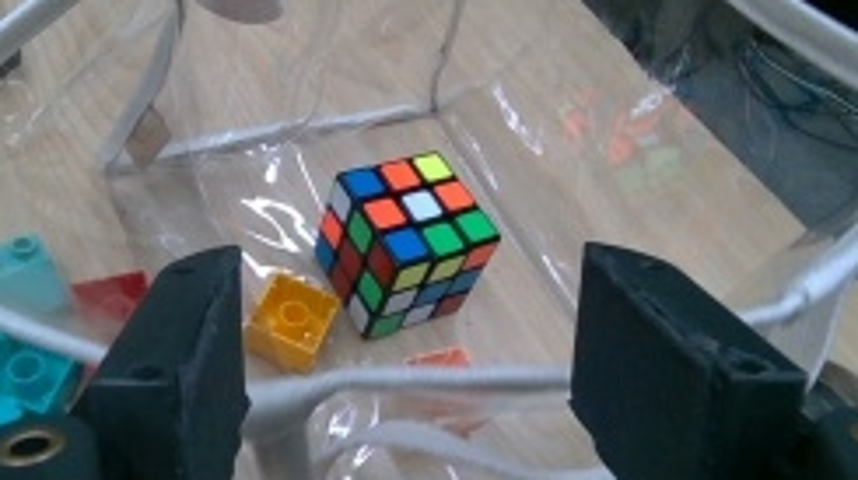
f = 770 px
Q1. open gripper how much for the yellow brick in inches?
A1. About 1.4 inches, judging by the image.

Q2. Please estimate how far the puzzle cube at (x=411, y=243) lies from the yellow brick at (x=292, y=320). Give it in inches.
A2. Best guess: 2.5 inches.

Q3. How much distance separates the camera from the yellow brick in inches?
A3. Somewhere near 13.2 inches.

